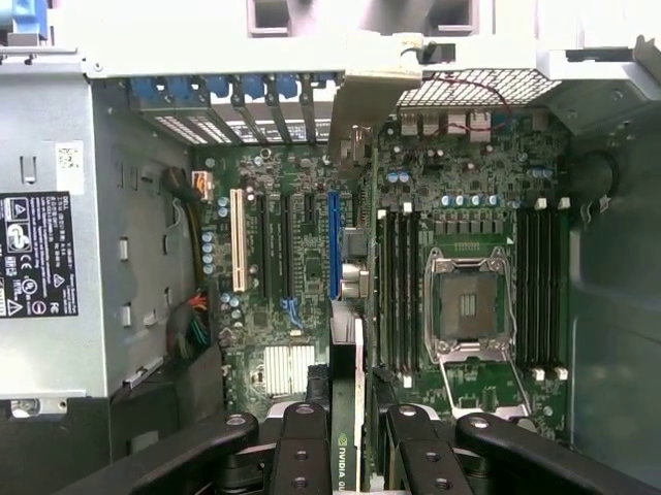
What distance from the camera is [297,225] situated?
352 mm

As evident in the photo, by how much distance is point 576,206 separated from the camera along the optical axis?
34.4cm

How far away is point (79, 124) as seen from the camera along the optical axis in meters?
0.204

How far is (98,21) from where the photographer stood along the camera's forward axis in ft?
1.169

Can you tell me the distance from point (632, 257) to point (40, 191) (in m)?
0.370

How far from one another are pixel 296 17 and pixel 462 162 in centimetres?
19.5

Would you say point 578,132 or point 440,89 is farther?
point 578,132

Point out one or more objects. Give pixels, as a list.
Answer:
- gpu [346, 458]

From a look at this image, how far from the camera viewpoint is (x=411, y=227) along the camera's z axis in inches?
13.83

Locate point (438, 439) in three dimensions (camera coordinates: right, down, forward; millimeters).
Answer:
(24, 42, 90)

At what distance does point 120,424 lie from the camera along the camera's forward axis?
215 mm

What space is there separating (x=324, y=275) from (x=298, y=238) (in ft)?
0.129

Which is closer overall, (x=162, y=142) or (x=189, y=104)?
(x=189, y=104)

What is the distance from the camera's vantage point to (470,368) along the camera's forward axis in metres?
0.360

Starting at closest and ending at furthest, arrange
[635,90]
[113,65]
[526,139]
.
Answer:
[113,65], [635,90], [526,139]

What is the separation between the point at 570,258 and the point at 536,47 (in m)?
0.218

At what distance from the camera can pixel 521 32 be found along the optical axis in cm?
36.7

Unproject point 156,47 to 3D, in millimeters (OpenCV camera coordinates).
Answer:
(-85, -100, 197)
